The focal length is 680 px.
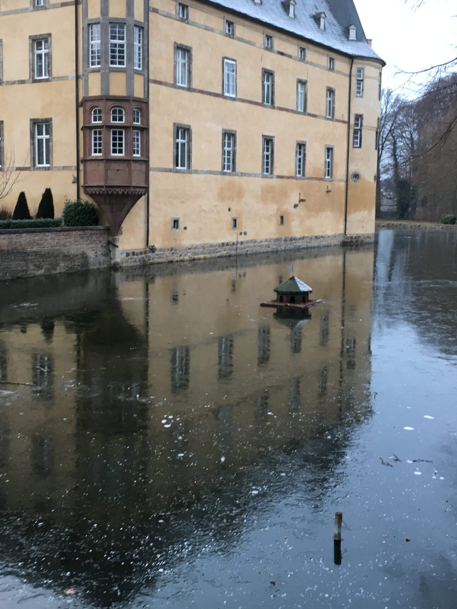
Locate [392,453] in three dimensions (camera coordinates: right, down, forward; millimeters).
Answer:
(1780, 1618, 7540)

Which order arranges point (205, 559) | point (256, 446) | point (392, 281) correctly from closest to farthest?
point (205, 559)
point (256, 446)
point (392, 281)

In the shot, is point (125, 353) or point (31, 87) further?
point (31, 87)

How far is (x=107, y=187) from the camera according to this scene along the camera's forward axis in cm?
2414

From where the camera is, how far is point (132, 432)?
8.10 meters

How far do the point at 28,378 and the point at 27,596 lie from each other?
5.80 metres

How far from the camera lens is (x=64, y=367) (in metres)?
10.9

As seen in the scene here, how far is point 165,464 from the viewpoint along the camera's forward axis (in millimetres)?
7141

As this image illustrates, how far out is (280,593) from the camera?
492 cm

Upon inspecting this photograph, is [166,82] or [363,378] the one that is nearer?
[363,378]

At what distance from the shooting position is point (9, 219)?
85.2 feet

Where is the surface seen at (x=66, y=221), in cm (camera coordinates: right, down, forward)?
(-593, -303, 2471)

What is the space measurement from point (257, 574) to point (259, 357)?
6721mm

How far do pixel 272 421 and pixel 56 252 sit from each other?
15904 millimetres

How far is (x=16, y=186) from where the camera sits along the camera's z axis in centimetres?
2783

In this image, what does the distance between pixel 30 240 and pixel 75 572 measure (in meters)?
17.9

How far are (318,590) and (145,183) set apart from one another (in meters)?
21.9

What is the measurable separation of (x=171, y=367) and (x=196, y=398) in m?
1.77

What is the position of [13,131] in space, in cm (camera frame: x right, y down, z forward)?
(-880, -710, 2755)

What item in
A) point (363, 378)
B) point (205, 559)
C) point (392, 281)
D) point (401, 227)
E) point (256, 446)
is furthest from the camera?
point (401, 227)

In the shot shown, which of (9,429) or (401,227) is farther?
(401,227)

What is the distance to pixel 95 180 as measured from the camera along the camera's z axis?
24.3m

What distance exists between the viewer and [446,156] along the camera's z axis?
661 centimetres
